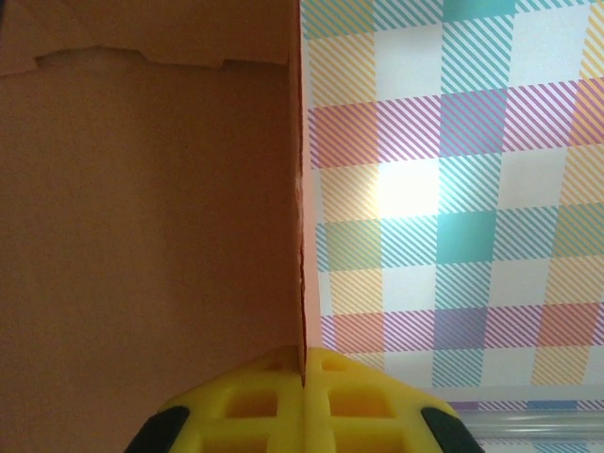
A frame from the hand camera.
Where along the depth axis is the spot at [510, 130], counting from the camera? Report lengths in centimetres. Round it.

52 cm

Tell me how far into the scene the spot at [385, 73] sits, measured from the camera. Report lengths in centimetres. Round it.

50 cm

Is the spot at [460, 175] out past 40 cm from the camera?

yes

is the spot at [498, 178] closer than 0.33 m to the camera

no

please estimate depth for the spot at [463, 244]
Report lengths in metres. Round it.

0.59 m

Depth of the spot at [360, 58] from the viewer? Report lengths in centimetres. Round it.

49 cm

